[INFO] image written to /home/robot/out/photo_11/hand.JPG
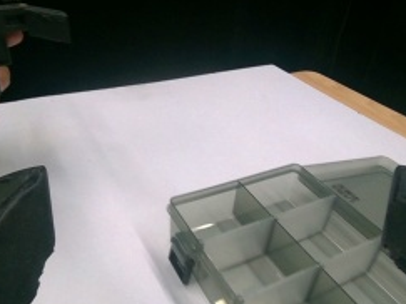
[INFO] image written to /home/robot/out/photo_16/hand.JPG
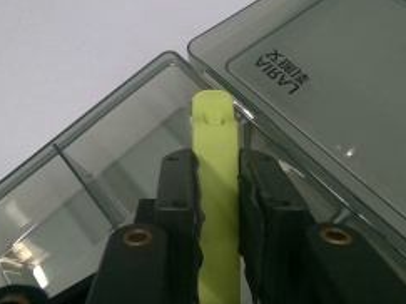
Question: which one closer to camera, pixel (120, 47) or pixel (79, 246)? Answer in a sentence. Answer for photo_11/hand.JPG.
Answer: Pixel (79, 246) is closer to the camera.

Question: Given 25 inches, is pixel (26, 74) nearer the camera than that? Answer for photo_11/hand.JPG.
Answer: No.

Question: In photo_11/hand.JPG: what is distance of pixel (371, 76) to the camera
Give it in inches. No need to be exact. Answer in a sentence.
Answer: It's 62 inches away.

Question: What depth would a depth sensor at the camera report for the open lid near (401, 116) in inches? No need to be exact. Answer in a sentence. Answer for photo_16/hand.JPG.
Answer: I'd say 7 inches.

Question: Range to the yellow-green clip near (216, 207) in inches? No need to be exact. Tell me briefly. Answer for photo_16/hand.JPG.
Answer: Looks like 3 inches.

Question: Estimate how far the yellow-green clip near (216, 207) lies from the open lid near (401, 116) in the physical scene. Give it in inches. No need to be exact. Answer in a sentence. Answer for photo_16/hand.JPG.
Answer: I'd say 5 inches.

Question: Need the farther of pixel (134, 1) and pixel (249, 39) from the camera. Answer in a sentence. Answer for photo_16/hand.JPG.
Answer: Pixel (134, 1) lies farther out.

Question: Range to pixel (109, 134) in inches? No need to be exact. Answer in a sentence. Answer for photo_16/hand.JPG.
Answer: I'd estimate 6 inches.

